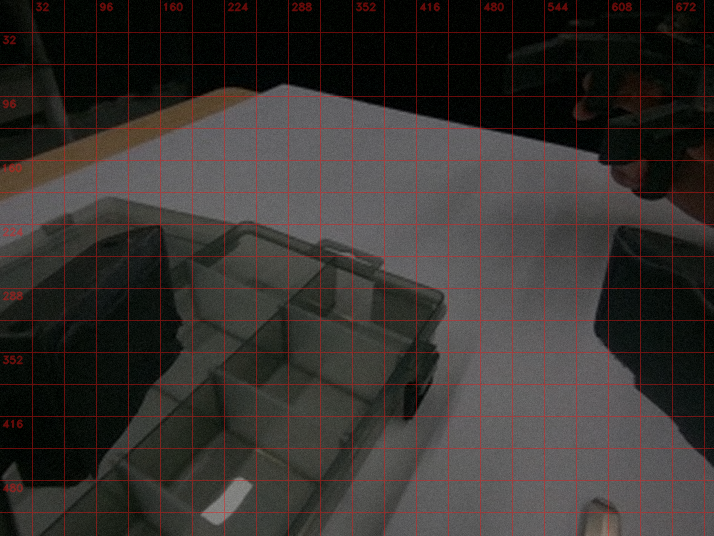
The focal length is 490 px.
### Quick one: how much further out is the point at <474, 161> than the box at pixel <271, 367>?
23.3 centimeters.

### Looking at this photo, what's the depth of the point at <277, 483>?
20.3 centimeters.

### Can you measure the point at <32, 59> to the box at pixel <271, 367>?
182.3 centimeters.

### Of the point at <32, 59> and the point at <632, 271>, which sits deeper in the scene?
The point at <32, 59>.

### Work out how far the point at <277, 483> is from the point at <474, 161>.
36.8 centimeters.

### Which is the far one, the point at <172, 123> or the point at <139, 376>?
The point at <172, 123>.

